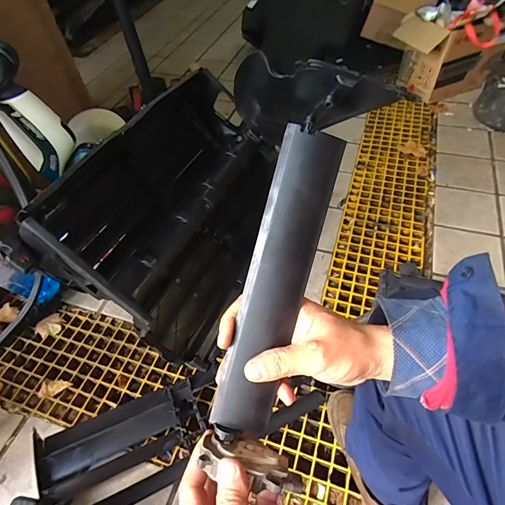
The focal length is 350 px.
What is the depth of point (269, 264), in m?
0.303
